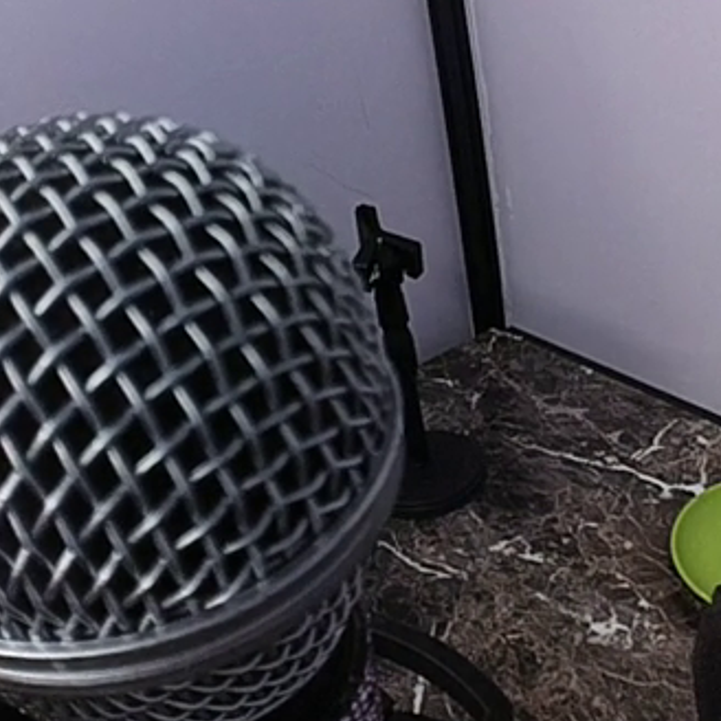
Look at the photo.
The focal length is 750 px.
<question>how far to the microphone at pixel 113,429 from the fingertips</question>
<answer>0.064 m.</answer>
